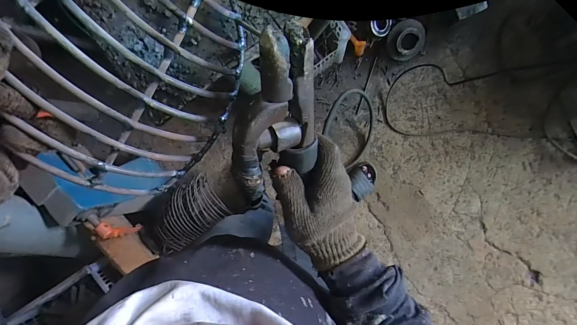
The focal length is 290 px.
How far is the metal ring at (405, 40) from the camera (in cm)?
104.9
